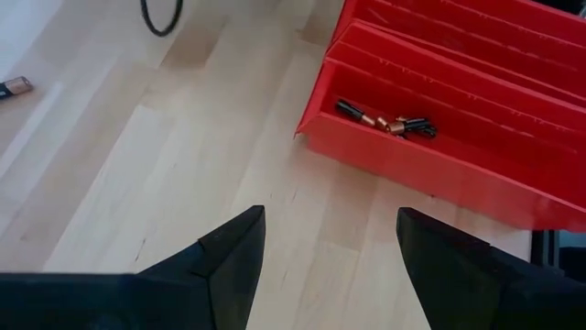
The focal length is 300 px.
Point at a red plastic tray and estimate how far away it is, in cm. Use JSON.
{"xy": [501, 163], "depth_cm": 35.4}
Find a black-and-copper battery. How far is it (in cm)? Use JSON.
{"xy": [16, 86], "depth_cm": 30.8}
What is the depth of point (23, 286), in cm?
3.6
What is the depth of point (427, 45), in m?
0.273
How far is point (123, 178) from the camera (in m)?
0.302
